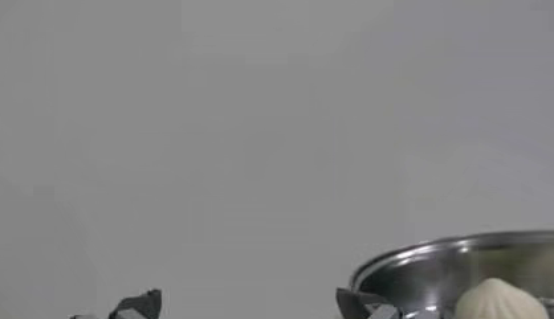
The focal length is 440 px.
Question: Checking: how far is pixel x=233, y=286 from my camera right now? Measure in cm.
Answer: 65.1

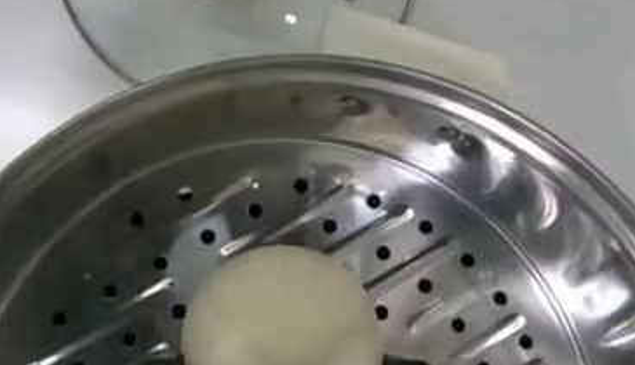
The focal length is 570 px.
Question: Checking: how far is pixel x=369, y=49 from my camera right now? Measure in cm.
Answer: 24.1

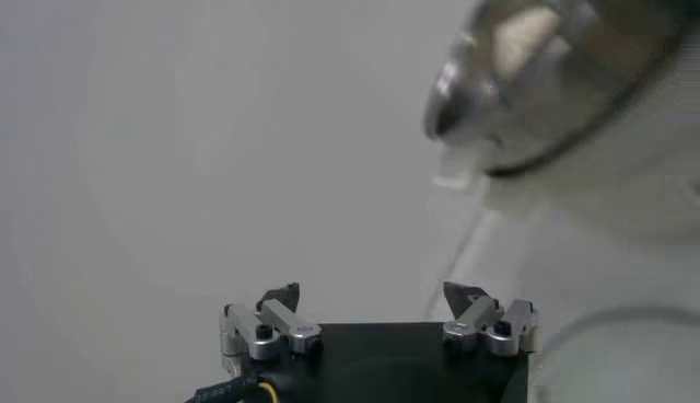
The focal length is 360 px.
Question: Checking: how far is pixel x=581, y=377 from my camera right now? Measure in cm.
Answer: 33.1

